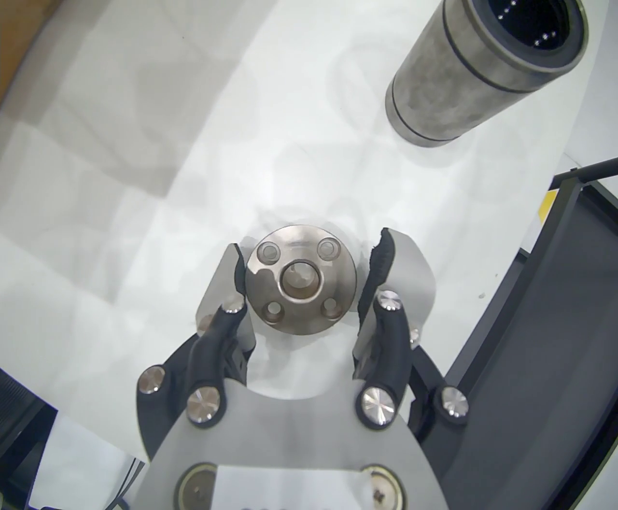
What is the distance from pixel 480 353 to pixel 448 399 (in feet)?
1.281

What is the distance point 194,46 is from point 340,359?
20.8cm

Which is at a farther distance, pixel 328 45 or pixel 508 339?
pixel 508 339

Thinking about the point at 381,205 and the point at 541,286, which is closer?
the point at 381,205

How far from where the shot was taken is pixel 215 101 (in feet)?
0.432

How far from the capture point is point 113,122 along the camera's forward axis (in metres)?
0.132

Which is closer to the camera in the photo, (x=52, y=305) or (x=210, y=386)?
(x=210, y=386)

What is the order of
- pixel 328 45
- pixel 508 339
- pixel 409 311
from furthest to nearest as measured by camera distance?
1. pixel 508 339
2. pixel 328 45
3. pixel 409 311

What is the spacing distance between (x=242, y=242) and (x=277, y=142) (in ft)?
0.203

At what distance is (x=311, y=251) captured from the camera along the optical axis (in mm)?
112

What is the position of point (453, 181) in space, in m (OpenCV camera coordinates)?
(0.091, -0.039, 0.135)

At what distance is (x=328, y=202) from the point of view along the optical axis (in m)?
0.135

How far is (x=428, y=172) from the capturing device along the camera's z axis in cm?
13.4

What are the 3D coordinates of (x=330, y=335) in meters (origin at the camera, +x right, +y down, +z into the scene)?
(0.017, 0.054, 0.139)

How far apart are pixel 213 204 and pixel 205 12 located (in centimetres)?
11.7

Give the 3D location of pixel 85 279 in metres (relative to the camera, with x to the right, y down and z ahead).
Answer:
(-0.134, 0.021, 0.137)

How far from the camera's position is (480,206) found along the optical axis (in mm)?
136

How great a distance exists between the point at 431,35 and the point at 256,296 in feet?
0.427

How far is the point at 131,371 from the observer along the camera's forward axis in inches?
5.49

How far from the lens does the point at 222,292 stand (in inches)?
3.70

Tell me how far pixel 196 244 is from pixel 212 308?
0.060 meters

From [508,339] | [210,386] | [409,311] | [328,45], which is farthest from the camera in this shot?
[508,339]

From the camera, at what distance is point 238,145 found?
133 millimetres
